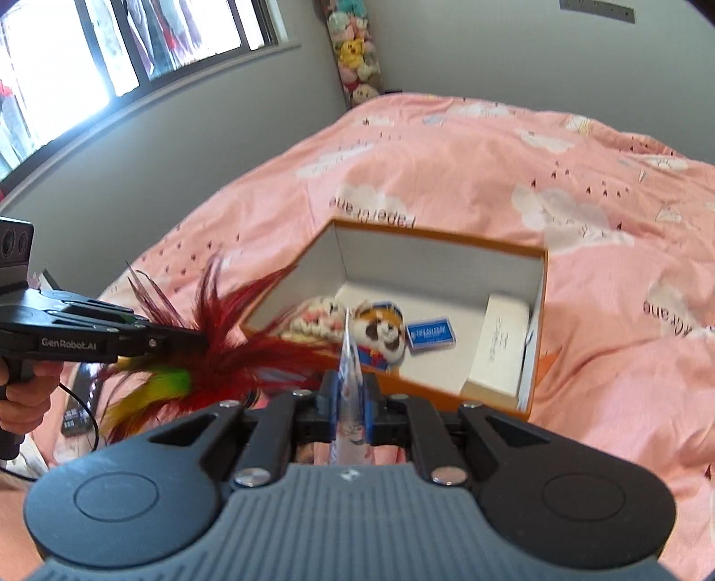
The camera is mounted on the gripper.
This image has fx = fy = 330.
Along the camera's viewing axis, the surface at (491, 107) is 34.1 inches out.
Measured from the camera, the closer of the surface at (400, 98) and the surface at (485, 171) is the surface at (485, 171).
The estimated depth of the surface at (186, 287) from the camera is 20.4 inches.
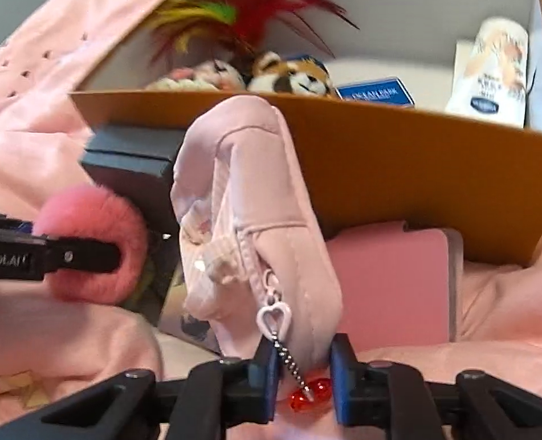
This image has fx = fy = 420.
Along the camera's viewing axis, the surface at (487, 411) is 2.5 inches out.
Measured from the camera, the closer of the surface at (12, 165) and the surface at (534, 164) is the surface at (534, 164).
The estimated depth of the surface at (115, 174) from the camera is 9.3 inches.
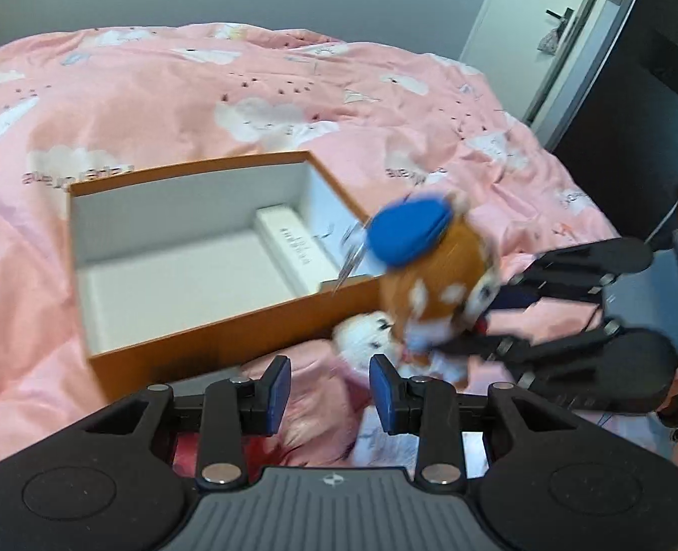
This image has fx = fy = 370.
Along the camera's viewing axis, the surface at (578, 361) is 6.4 inches out.
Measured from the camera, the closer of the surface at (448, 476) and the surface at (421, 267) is the surface at (448, 476).
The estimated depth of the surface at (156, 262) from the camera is 15.0 inches.
